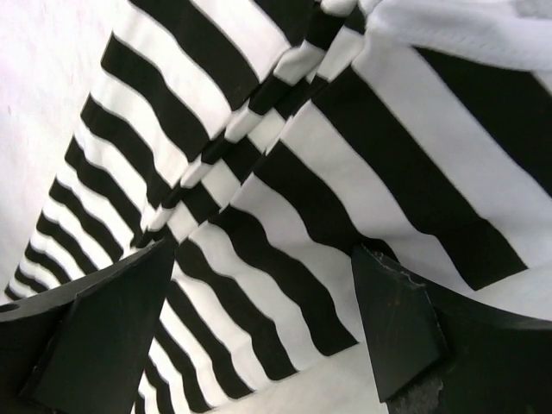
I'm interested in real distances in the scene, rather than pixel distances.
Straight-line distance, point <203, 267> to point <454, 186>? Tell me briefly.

Roughly 0.137 m in a straight line.

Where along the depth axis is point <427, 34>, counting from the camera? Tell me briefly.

Around 0.106 m.

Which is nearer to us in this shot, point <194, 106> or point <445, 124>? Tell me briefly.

Point <445, 124>.

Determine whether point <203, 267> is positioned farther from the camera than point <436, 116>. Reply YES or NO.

YES.

